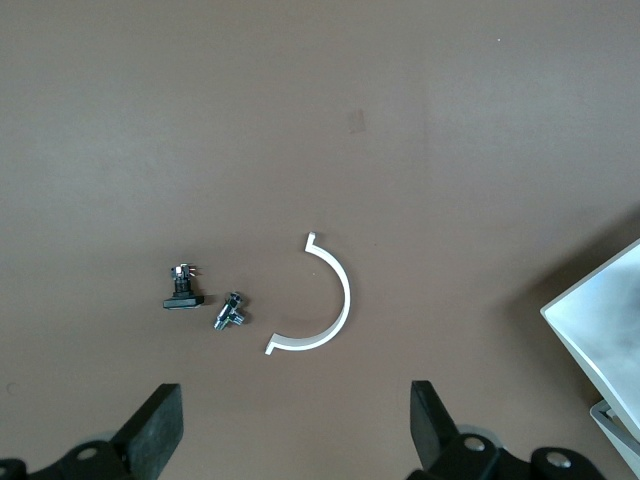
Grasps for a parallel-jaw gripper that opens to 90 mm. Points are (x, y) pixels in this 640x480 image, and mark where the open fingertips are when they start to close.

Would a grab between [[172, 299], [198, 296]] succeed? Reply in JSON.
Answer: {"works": false, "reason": "too_narrow"}

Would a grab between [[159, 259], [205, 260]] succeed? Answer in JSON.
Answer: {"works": false, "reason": "slips"}

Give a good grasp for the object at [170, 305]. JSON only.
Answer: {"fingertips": [[159, 300], [205, 284]]}

